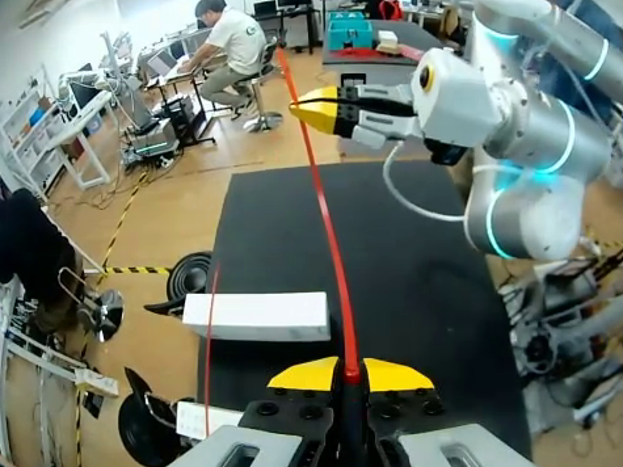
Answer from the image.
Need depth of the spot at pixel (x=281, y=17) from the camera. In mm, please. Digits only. 3012
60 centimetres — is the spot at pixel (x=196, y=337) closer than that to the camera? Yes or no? no
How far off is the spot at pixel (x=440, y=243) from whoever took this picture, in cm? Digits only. 63.8
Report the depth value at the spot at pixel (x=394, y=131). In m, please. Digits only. 0.235
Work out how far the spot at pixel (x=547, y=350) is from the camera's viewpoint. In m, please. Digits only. 0.777
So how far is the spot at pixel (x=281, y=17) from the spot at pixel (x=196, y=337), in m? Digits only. 3.917
